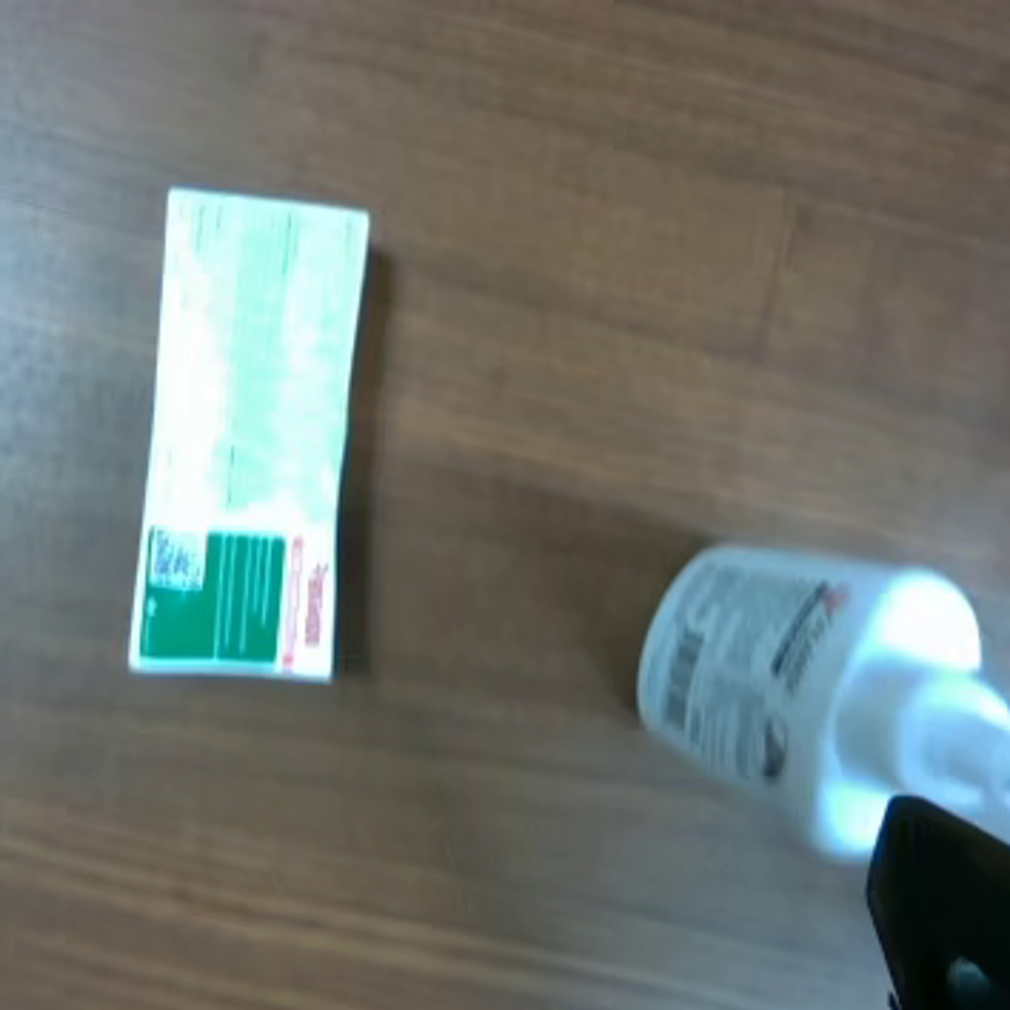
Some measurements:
Going by the image alone, is the small white plastic bottle on the right or the left of the green-and-white rectangular cardboard box seen at (255, 432)?
right
I need to know whether the green-and-white rectangular cardboard box seen at (255, 432) is too wide for fingers that open to 70 millimeters. Is it?
no
with the small white plastic bottle as reference, is the green-and-white rectangular cardboard box seen at (255, 432) up or down in the image
up
